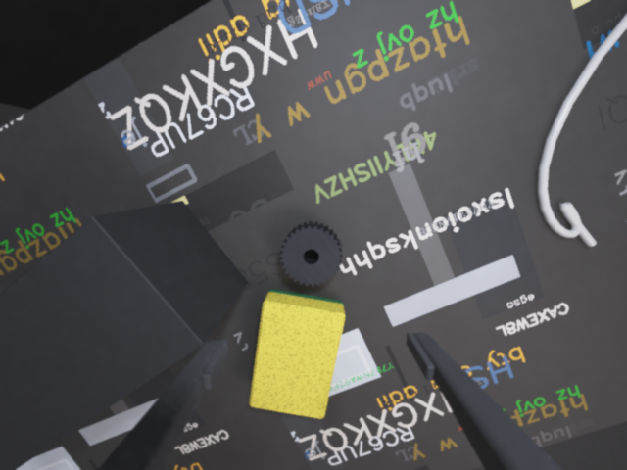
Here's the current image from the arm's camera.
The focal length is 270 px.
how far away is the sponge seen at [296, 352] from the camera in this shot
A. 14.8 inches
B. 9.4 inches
B
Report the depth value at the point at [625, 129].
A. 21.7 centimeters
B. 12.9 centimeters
A
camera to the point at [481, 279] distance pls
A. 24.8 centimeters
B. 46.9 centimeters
A
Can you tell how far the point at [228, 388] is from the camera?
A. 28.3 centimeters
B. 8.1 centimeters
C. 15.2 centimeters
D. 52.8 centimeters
A
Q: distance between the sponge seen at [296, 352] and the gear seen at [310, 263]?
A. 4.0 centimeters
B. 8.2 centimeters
B
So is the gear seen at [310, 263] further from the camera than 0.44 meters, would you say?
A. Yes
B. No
B
